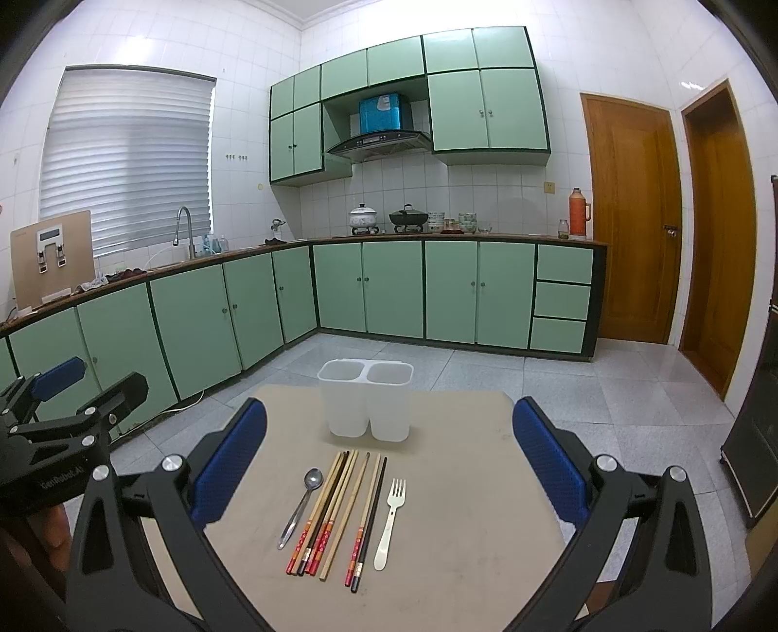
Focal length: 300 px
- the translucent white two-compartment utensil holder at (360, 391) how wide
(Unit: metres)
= 0.142
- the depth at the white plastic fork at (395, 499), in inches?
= 14.2
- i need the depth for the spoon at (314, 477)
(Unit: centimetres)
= 39.7
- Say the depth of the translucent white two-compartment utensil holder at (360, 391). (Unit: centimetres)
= 45.9
